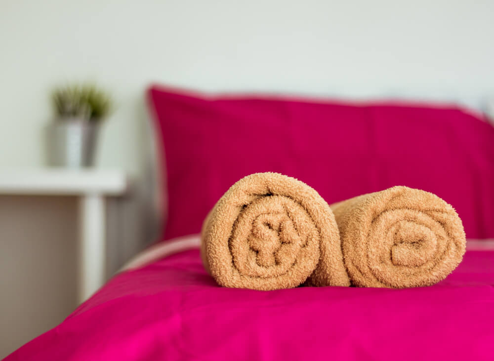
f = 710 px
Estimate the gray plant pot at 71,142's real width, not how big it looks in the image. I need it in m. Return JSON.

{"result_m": 0.1}

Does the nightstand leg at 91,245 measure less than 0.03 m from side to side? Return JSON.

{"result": false}

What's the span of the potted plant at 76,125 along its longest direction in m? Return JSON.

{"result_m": 0.2}

